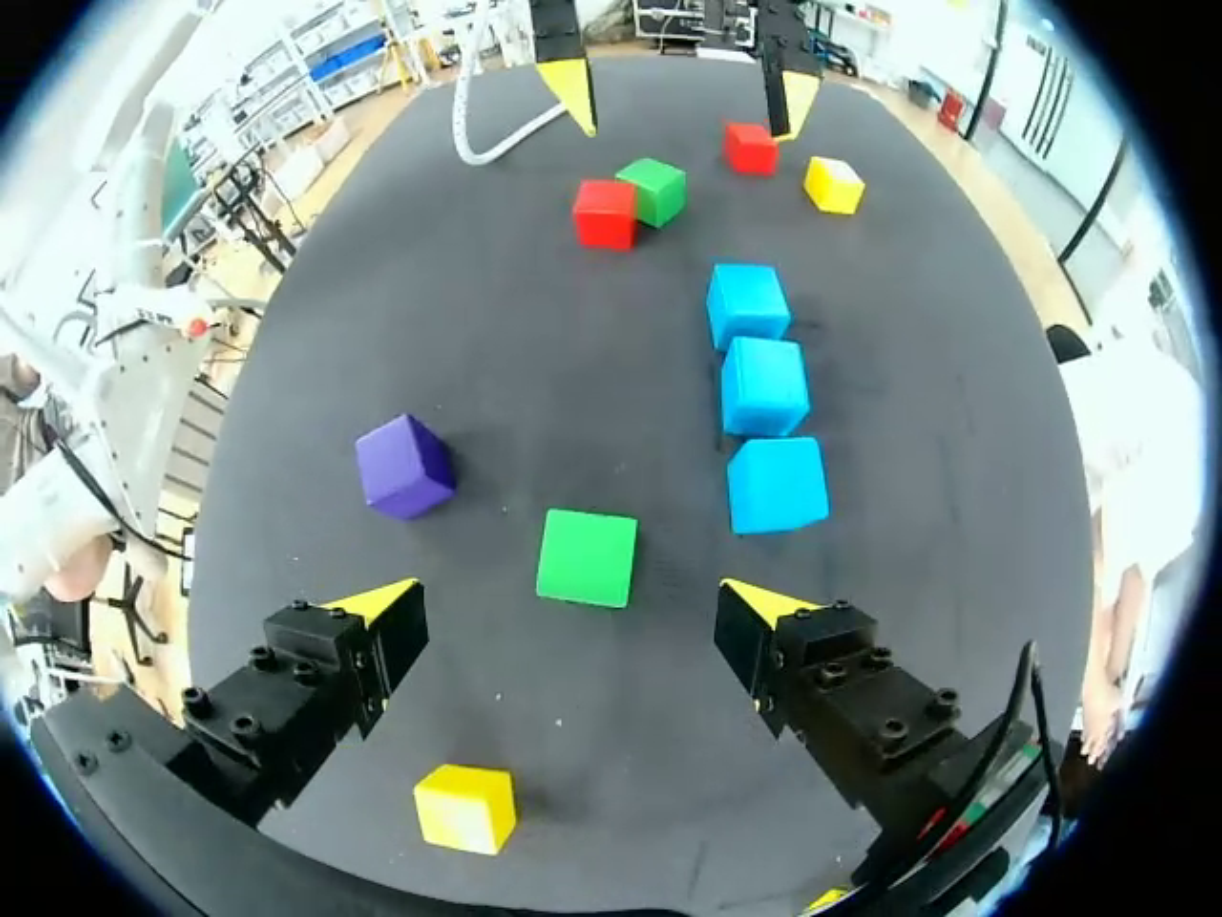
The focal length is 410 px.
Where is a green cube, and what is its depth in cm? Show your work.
Position in the image: (587, 549)
Edges: (541, 552), (630, 564)
Size in the image = sqrt((630 - 541)**2 + (564 - 552)**2) = 90 px
Physical size ~ 2.9 cm
Distance = focal length * physical size / size in the image = 410 * 2.9 / 90 = 13.2 cm
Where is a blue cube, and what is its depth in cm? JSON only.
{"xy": [778, 482], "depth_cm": 12.7}
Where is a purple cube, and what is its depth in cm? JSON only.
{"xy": [401, 457], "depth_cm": 14.6}
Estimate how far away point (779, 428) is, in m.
0.152
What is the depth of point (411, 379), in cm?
19.6
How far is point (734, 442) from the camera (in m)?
0.165
